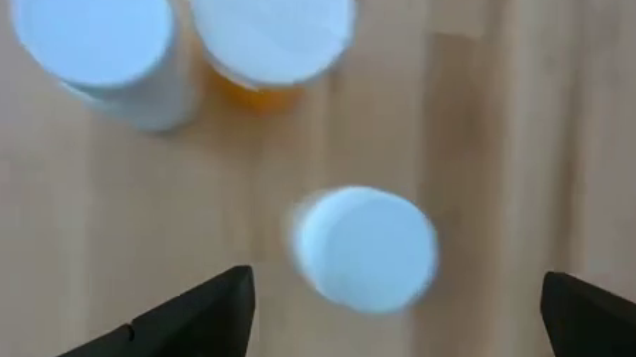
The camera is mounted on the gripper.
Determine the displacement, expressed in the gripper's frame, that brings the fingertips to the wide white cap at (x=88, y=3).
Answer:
left by 7.8 cm, up by 6.6 cm and forward by 2.6 cm
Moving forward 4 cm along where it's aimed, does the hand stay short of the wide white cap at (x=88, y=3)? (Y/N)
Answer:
N
